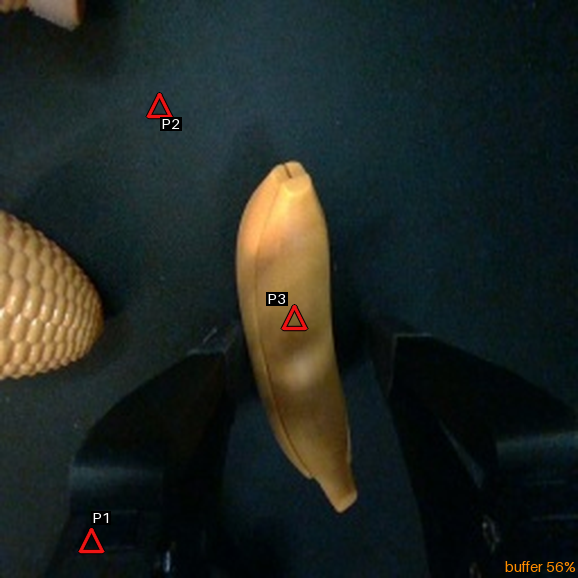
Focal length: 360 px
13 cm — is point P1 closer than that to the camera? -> yes
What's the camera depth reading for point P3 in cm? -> 11.8 cm
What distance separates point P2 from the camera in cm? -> 13.0 cm
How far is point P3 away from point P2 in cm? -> 7.7 cm
